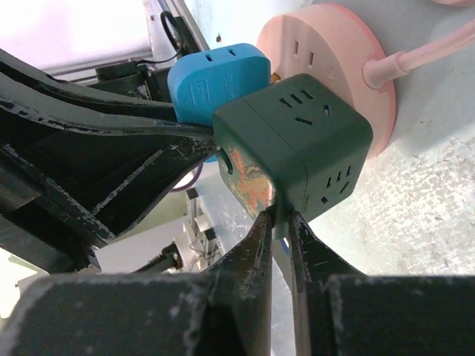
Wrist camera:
1. Is this statement false or true: the blue folding extension socket is not to the right of the dark green box-shaped adapter?
[a] true
[b] false
[a] true
2. Suppose the blue folding extension socket got nudged directly toward the dark green box-shaped adapter. Would it move to the left or right in the image?
[a] left
[b] right
[b] right
